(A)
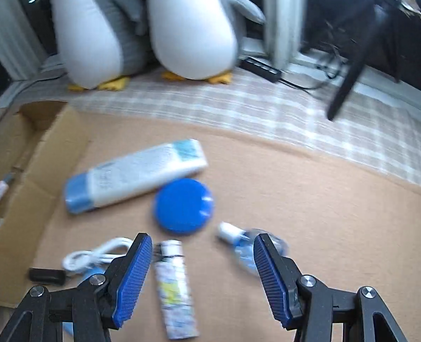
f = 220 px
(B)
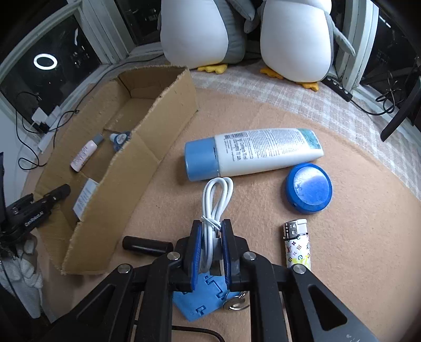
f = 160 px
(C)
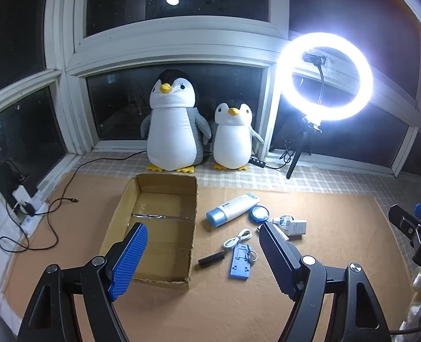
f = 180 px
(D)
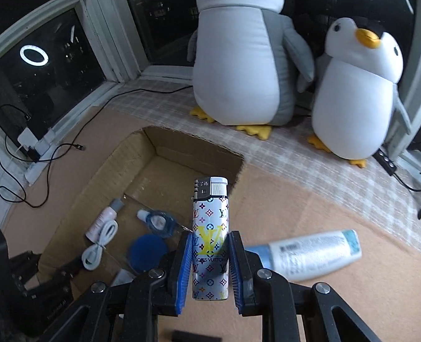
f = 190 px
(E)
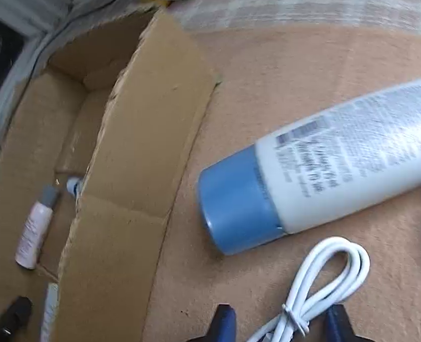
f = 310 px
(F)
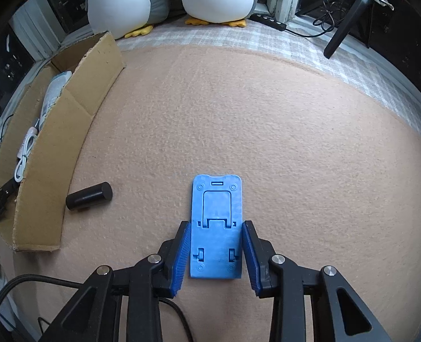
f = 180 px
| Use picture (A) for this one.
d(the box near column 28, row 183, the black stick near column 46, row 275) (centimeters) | 9.6 |
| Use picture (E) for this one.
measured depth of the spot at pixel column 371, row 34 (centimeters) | 15.0 |
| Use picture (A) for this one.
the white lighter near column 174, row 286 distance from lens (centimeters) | 14.9 |
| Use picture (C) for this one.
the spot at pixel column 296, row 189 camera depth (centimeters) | 50.6 |
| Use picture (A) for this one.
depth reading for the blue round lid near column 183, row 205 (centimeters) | 18.1 |
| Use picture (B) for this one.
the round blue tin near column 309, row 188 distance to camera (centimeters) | 13.0 |
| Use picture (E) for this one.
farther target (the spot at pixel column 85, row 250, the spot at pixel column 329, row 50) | spot at pixel column 329, row 50 |
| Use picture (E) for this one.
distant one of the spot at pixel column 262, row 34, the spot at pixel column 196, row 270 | spot at pixel column 262, row 34 |
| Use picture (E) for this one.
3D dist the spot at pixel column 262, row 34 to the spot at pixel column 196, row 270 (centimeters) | 15.3 |
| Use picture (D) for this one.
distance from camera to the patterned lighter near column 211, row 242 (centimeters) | 10.9 |
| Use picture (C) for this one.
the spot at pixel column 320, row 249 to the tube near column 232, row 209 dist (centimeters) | 24.6 |
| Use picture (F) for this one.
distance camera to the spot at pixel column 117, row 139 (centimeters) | 15.5 |
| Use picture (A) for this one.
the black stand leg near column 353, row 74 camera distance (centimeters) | 19.0 |
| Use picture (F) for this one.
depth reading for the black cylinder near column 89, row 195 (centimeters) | 12.4 |
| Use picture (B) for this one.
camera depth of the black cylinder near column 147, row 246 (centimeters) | 13.4 |
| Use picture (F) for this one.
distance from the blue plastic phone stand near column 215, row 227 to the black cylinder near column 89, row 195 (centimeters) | 11.0 |
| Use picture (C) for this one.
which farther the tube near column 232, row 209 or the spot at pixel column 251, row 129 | spot at pixel column 251, row 129 |
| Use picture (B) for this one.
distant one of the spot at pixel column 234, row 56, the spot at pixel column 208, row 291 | spot at pixel column 234, row 56 |
